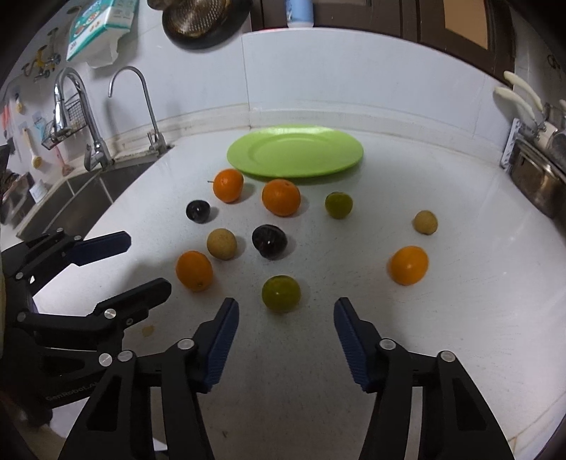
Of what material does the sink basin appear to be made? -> The sink basin appears to be made of stainless steel.
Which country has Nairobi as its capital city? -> Kenya
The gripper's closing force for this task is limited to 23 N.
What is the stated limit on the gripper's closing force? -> 23 N
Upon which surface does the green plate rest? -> The green plate rests on the white countertop.
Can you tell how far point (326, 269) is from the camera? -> The range from the camera to point (326, 269) is 7.2 inches.
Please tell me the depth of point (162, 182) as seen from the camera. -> The distance between the lens and point (162, 182) is 12.4 inches.
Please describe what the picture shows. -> The picture shows a kitchen with a green plate and several small round fruit-like objects on a white counter, a sink at the left, and black robotic gripper parts in the foreground.
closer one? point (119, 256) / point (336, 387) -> In the depth comparison of point (119, 256) and point (336, 387), the closer one is point (336, 387).
